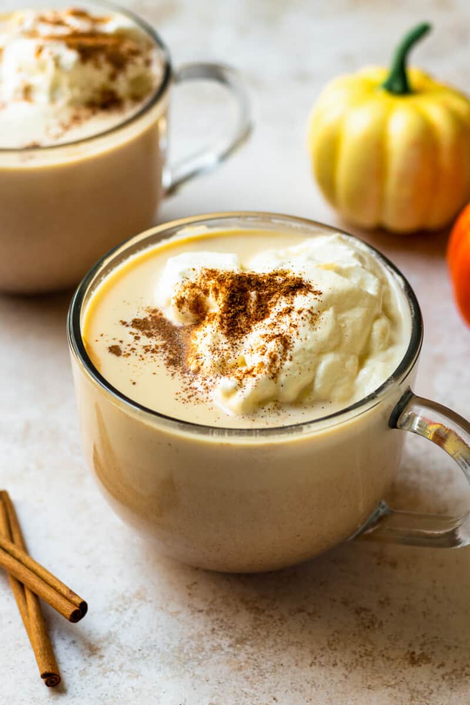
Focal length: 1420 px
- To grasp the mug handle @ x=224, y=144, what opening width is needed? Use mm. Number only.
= 35
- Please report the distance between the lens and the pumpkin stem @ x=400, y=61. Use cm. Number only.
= 55.5
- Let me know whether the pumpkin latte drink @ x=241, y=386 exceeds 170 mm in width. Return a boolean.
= False
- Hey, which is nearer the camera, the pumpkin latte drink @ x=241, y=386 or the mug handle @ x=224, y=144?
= pumpkin latte drink
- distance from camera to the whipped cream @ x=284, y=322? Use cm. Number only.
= 38.4
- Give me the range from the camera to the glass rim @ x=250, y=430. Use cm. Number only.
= 35.8
